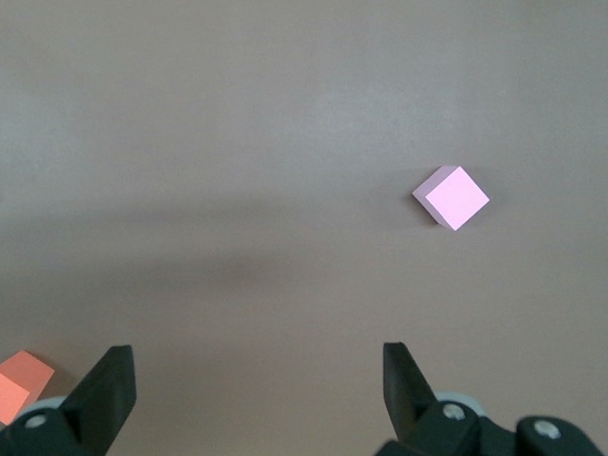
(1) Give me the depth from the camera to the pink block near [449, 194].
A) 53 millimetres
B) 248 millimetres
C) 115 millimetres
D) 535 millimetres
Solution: D
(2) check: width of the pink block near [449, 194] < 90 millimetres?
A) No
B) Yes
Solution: B
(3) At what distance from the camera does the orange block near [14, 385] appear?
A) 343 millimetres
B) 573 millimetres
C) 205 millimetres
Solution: B
